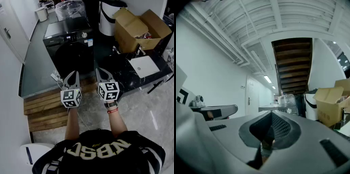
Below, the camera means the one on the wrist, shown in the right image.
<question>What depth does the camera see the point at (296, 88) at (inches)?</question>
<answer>around 82.5in</answer>
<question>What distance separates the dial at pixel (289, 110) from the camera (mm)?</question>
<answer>around 570mm</answer>
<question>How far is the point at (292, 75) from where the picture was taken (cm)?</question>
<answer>around 167.0cm</answer>
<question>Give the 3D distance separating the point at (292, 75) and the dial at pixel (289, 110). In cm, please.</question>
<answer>around 152.2cm</answer>
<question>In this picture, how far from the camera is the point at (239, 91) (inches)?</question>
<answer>around 68.3in</answer>
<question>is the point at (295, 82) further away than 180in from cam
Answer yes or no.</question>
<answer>no</answer>
